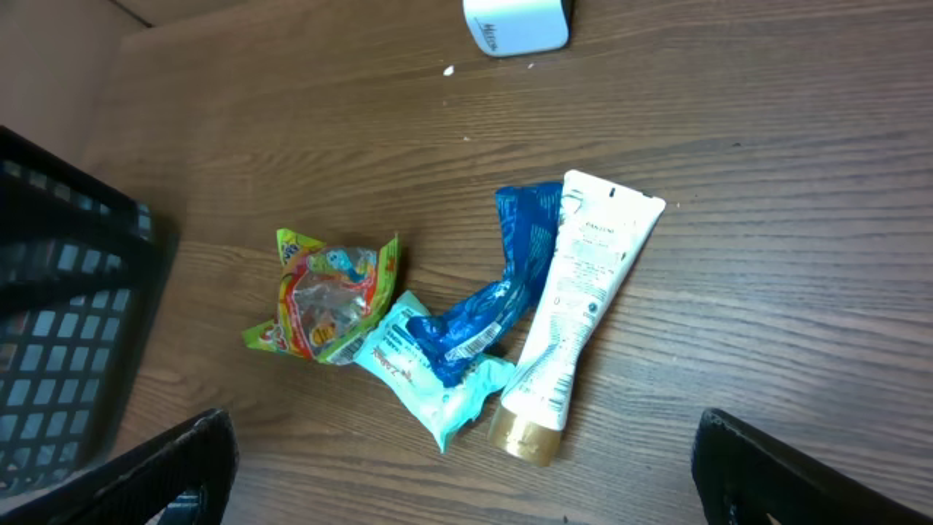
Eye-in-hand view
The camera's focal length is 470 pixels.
Suppose the blue wrapper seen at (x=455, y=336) leans over sideways onto the white tube. Which side of the blue wrapper should be propped, left or right, camera's view?
=> right
Would a gripper starting at the right edge of the image have more or less risk of hitting the white tube than one at the left edge?
=> more
